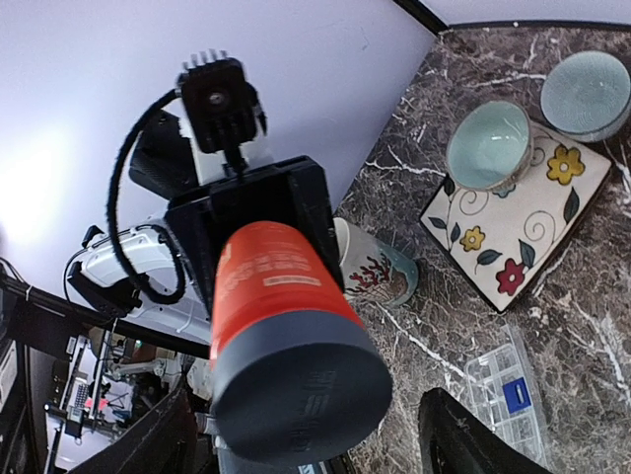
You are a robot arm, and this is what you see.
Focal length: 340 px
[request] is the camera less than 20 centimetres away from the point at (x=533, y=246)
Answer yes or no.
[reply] No.
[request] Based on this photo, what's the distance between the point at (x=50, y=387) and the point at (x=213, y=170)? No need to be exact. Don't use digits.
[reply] Four hundred eighty-nine centimetres.
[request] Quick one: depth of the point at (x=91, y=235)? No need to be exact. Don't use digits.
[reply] Forty-two centimetres.
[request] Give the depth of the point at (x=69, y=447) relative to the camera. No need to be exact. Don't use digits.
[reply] Two hundred thirty-three centimetres.
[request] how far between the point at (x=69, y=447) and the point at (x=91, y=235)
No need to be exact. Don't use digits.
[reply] Three hundred forty-eight centimetres.
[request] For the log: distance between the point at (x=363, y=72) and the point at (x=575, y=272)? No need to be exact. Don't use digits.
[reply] Fifty-eight centimetres.
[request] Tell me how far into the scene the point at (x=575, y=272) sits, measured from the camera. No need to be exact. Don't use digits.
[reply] Twenty-six centimetres.
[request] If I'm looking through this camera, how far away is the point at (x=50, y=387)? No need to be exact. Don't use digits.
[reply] Three hundred twenty-four centimetres.
